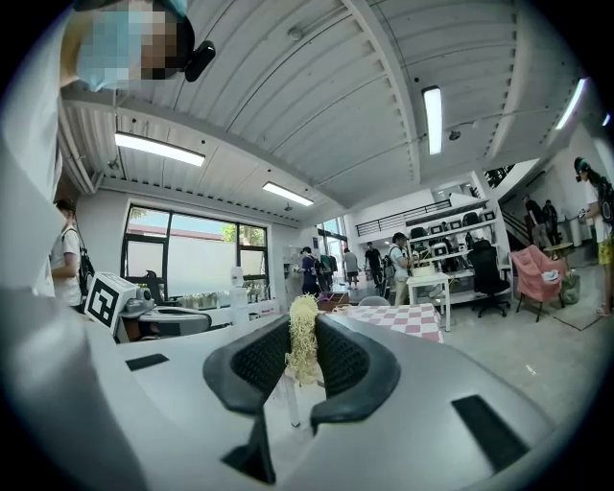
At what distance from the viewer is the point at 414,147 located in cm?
167.4

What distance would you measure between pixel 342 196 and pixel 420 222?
1972 millimetres

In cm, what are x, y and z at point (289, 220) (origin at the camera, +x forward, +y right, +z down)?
(482.2, -54.4, -78.3)

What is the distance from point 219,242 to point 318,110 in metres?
3.44

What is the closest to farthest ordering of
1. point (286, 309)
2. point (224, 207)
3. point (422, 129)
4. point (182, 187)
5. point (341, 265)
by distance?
point (422, 129) < point (182, 187) < point (224, 207) < point (286, 309) < point (341, 265)

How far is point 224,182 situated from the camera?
8.272 ft

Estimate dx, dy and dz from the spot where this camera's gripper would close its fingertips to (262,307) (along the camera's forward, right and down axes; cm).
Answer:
(327.1, -106.8, 155.1)

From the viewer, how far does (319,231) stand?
5.83m

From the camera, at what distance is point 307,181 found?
8.806 ft

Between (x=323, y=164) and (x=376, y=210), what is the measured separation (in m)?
5.60

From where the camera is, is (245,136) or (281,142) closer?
(245,136)

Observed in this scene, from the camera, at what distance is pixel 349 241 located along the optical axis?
610.5cm

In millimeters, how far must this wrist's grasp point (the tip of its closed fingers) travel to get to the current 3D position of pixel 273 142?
2337

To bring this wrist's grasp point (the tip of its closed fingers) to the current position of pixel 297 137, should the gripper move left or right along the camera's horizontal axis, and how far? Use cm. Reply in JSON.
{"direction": "left", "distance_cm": 10.0}

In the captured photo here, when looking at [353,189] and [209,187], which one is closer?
[209,187]

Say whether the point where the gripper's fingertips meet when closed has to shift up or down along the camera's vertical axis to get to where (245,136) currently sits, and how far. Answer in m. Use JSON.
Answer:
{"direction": "up", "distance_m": 1.515}

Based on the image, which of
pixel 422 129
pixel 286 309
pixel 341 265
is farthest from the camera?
pixel 341 265

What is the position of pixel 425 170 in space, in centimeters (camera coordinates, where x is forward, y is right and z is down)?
(245.8, 264.7, -161.4)

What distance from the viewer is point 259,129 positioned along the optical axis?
1.58m

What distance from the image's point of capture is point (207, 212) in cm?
299.3

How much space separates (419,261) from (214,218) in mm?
4671

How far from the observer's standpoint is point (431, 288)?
2.54 m

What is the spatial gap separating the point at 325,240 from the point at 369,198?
2634mm

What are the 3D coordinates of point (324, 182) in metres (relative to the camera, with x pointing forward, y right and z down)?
(2.851, 0.399, -1.253)

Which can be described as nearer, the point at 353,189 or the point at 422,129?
the point at 422,129

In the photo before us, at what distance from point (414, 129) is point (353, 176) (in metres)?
1.53

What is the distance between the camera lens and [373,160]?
2.32 meters
